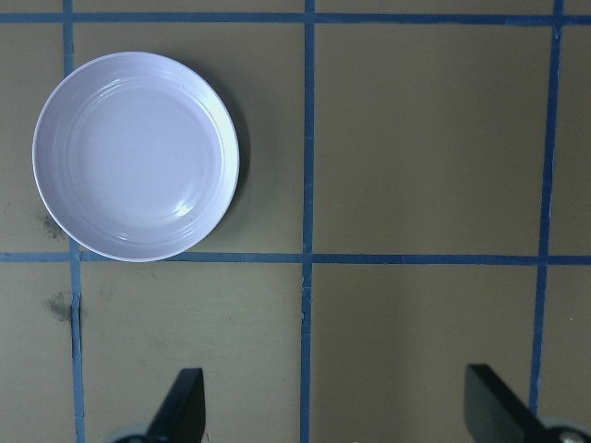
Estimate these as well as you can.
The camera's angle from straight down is 5 deg.
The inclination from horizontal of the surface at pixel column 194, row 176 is 0 deg.
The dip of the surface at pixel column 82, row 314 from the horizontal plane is 0 deg.
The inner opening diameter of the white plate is 18.7 cm.
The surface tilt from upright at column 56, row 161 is 52 deg.
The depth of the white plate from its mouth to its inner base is 2.3 cm.
